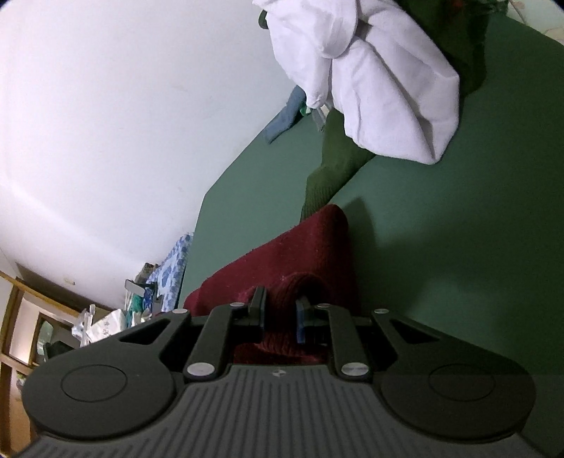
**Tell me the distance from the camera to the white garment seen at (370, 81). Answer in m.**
Approx. 0.205 meters

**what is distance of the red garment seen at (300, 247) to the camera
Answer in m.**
Approx. 0.225 meters

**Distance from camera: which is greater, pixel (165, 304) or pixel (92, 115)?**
Pixel (165, 304)

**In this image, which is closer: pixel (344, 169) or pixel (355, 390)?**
Pixel (355, 390)

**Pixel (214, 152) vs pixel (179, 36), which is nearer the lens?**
Pixel (179, 36)

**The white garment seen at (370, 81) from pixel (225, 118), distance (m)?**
Approx. 0.439 meters

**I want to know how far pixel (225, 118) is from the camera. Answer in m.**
Approx. 0.569 meters

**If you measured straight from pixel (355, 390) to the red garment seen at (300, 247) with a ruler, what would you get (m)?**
Approx. 0.181 meters

